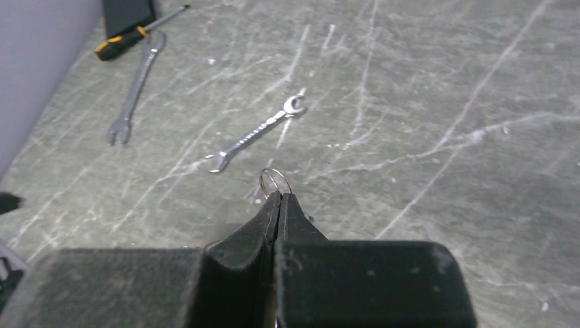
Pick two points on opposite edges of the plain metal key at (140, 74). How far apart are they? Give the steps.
Real size ≈ 21.6 cm
Opposite edges: (116, 138), (157, 30)
Size in the image = √((157 − 116)² + (138 − 30)²) = 116 px
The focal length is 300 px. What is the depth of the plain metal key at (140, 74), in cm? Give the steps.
Depth = focal length × real size / size in the image = 300 × 21.6 / 116 = 55.9 cm
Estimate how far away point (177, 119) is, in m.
0.484
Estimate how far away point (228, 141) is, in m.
0.443
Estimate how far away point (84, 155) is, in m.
0.520
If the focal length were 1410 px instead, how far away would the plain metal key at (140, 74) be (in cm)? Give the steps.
Depth = focal length × real size / size in the image = 1410 × 21.6 / 116 = 262.6 cm
